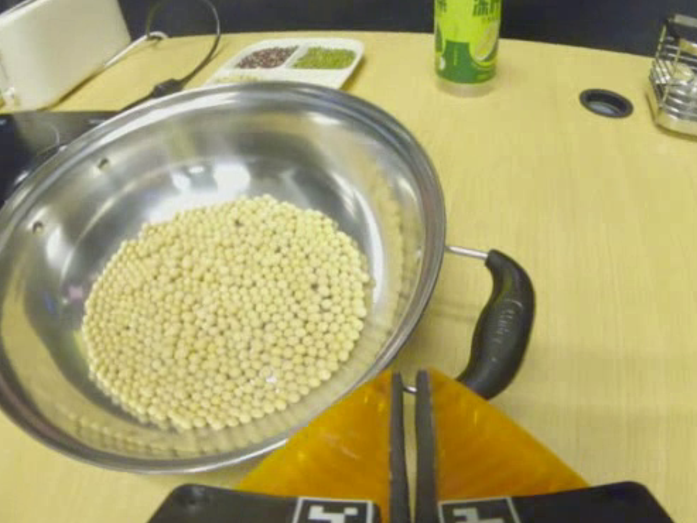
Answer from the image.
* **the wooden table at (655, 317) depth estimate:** 0.215 m
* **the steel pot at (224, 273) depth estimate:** 0.262 m
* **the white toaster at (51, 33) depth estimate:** 0.439 m
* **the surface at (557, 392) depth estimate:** 0.201 m
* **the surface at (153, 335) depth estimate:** 0.238 m
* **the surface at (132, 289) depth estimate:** 0.260 m
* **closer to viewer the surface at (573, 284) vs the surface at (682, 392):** the surface at (682, 392)
